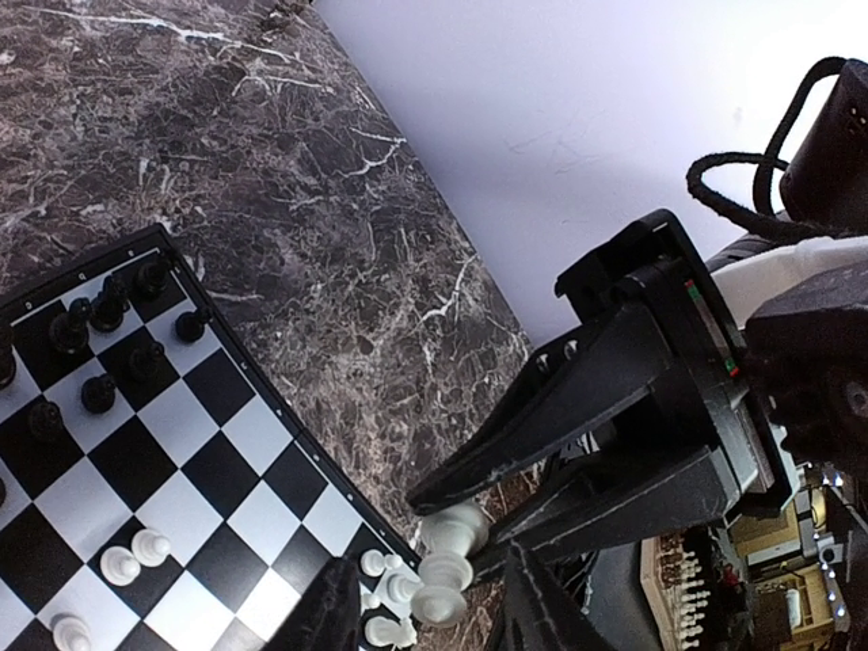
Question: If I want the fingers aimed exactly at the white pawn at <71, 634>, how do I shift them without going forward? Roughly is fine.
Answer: 130 millimeters to the left; 59 millimeters down

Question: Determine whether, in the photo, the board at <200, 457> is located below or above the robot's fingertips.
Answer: above

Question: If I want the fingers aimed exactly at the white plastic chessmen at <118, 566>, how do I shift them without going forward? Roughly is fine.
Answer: 121 millimeters to the left; 55 millimeters down

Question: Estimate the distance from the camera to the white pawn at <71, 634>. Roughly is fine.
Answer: 109 millimeters

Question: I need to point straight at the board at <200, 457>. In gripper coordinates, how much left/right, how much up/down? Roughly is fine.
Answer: 107 millimeters to the left; 48 millimeters down

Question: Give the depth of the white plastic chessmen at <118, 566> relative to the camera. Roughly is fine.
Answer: 139 millimeters

